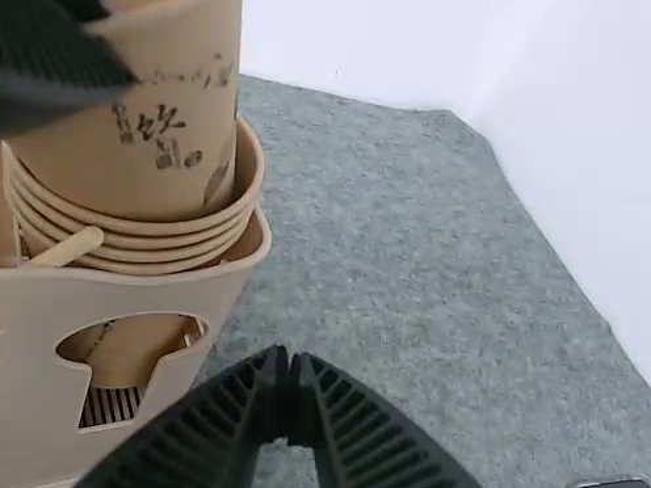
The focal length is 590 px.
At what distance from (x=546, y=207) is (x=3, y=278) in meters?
0.595

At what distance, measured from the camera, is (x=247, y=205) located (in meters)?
0.185

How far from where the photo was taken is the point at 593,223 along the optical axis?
0.594 meters

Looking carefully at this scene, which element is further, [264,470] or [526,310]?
[526,310]

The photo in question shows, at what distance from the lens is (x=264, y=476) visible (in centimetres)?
31.3

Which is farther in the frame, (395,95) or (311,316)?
(395,95)

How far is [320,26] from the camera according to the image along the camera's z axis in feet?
2.003

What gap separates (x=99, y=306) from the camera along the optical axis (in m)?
0.176

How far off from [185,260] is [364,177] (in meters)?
0.386

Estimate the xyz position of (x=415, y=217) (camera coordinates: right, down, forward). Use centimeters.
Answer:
(8.1, -2.4, 53.7)

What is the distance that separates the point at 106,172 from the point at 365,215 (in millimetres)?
376

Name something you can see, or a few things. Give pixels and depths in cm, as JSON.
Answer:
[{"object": "beige basket", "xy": [64, 371], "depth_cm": 19.8}]

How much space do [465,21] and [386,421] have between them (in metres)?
0.626

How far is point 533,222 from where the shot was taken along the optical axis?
0.603 meters

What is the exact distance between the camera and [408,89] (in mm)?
701

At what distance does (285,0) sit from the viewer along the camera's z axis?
1.899 feet

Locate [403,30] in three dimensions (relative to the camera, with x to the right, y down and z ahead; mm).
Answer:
(83, -227, 639)

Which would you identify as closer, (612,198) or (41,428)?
(41,428)
